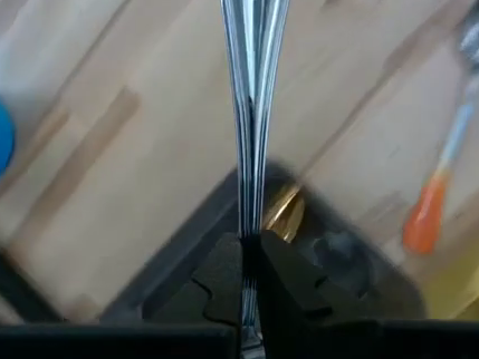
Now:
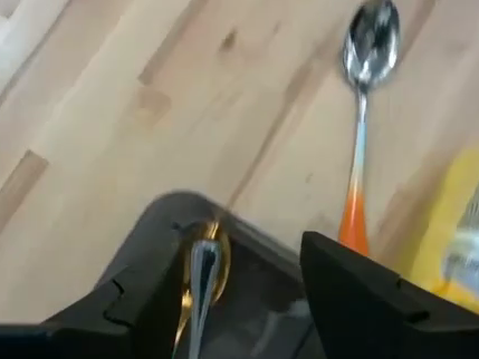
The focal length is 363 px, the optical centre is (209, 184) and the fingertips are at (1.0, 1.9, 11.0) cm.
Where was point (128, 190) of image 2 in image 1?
[214, 138]
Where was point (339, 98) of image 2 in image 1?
[447, 72]
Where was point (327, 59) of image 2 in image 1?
[444, 27]
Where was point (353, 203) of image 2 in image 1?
[434, 186]
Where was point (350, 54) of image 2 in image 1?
[473, 27]
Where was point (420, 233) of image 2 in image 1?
out of view
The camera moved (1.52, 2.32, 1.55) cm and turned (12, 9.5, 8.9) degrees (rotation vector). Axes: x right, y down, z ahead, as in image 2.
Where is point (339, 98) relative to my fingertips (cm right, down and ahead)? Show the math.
Match in image 1: (447, 72)
Lens distortion: small
Corrected for the turn = (447, 72) rotated by (-12, -9.5, -8.9) degrees = (349, 131)
Disparity in y = 131 - 98 = 33 px
Pixels from centre = 131 - 184 = -53 px
Depth = (focal length * move down - pixels from centre * move ahead) / disparity = (363 * 2.32 - (-53) * 1.55) / 33 = (842.16 - (-82.15)) / 33 = 924.31 / 33 = 28.0 cm
Right of the camera = (x - centre x) * depth / focal length = (339 - 209) * 28.0 / 363 = 10.0 cm
Down from the camera = (y - centre y) * depth / focal length = (98 - 184) * 28.0 / 363 = -6.6 cm
Offset = (right, down, depth) - fingertips = (10.0, -6.6, 28.0) - (1.0, 1.9, 11.0) = (9.0, -8.5, 17.0) cm
Is that point where the fingertips would close? no
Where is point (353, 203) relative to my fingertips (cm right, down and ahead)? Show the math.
Match in image 1: (434, 186)
Lens distortion: small
Corrected for the turn = (434, 186) rotated by (-12, -9.5, -8.9) degrees = (364, 231)
Disparity in y = 231 - 203 = 28 px
Pixels from centre = 231 - 184 = 47 px
Depth = (focal length * move down - pixels from centre * move ahead) / disparity = (363 * 2.32 - 47 * 1.55) / 28 = (842.16 - 72.85) / 28 = 769.31 / 28 = 27.5 cm
Right of the camera = (x - centre x) * depth / focal length = (353 - 209) * 27.5 / 363 = 10.9 cm
Down from the camera = (y - centre y) * depth / focal length = (203 - 184) * 27.5 / 363 = 1.4 cm
Offset = (right, down, depth) - fingertips = (10.9, 1.4, 27.5) - (1.0, 1.9, 11.0) = (9.9, -0.5, 16.5) cm
Is that point where the fingertips would close? no
